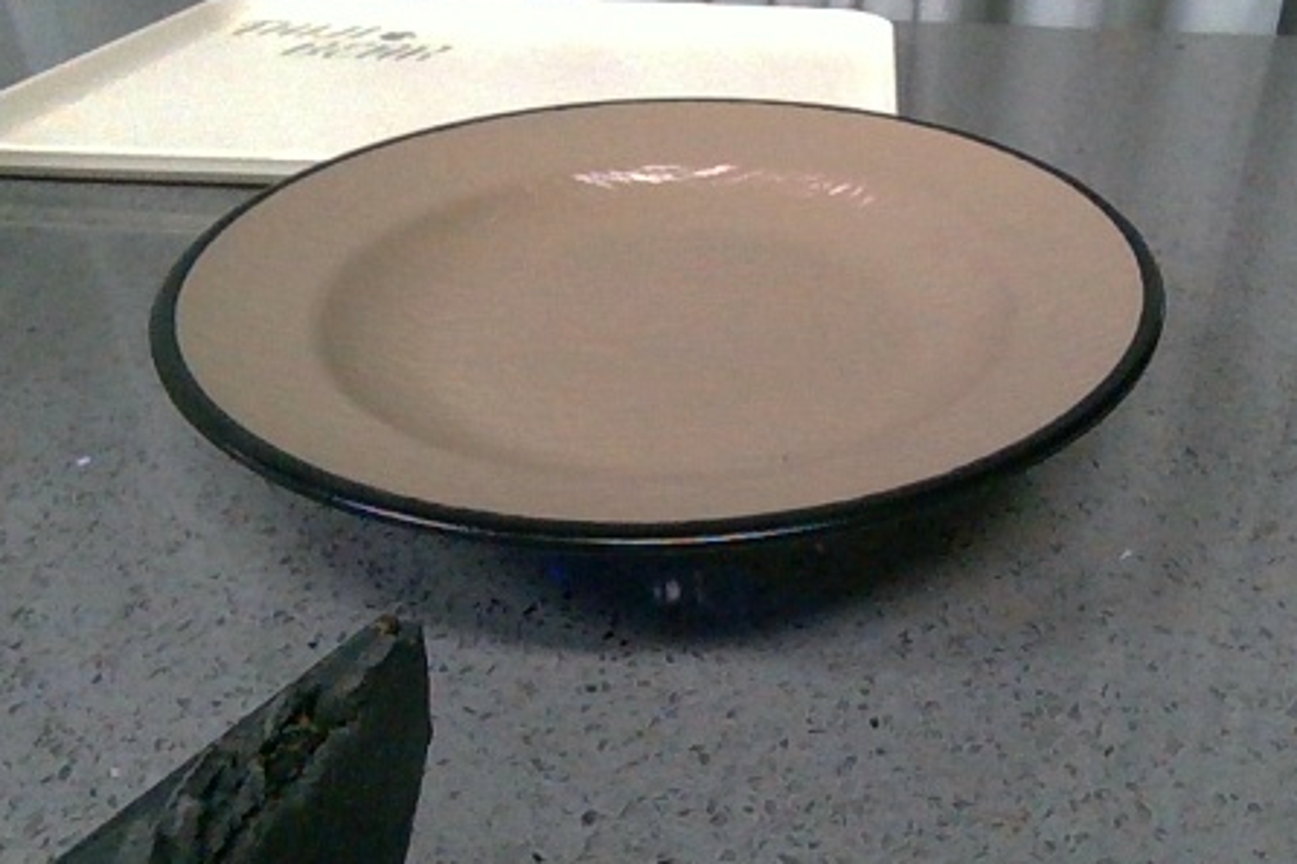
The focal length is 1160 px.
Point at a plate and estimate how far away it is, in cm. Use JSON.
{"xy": [623, 321], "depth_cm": 30.7}
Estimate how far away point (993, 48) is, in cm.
63.1
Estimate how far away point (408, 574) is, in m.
0.244
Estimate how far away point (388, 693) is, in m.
0.089
